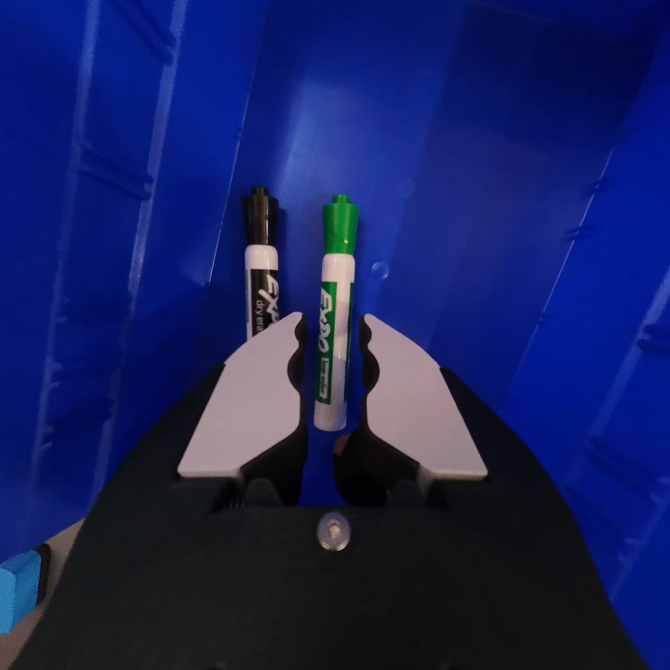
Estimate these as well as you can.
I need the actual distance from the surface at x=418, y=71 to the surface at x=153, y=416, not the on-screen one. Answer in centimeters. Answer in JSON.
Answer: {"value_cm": 22.1}
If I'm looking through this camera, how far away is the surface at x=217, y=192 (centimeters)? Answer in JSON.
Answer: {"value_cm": 14.3}
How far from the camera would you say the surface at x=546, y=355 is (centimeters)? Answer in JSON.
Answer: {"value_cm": 14.5}
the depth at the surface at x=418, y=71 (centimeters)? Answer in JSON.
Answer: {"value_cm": 13.9}
